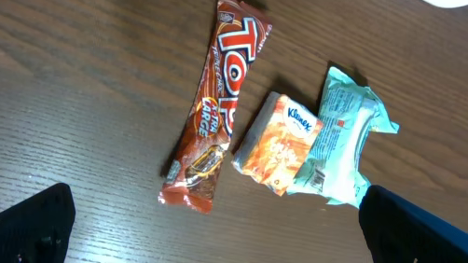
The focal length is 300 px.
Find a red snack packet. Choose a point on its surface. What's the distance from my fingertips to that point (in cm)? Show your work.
Where the fingertips would meet: pixel (211, 202), depth ≈ 9.5 cm
Red snack packet: pixel (242, 29), depth ≈ 22.6 cm
Forward = object depth - fingertip depth = 22.6 - 9.5 = 13.1 cm
Right of the fingertips ≈ 2.2 cm
Down from the fingertips ≈ -8.3 cm
Total distance = √(forward² + right² + down²) = √(13.1² + 2.2² + (-8.3)²) = 15.7 cm
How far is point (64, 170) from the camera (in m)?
0.234
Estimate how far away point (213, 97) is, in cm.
24.1
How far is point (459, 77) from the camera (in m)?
0.342
